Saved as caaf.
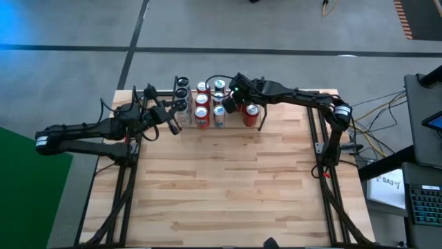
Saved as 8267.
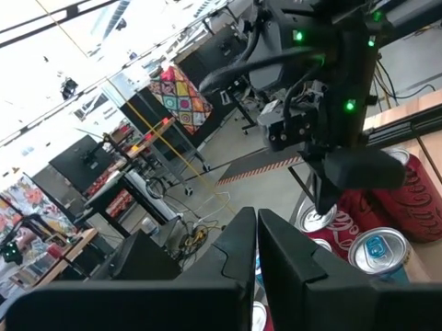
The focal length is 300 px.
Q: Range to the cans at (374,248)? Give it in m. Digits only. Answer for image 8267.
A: 0.26
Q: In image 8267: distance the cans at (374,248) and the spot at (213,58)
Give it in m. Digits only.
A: 4.13
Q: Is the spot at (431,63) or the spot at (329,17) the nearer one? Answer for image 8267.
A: spot at (329,17)
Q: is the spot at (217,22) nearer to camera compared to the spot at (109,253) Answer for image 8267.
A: no
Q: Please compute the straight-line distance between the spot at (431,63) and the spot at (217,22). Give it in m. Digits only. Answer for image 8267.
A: 3.61
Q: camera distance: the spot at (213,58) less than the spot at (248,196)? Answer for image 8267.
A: no
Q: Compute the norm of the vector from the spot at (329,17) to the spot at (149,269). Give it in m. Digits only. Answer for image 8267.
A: 2.45
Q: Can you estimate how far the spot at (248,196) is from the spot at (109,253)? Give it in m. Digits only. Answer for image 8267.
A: 1.46
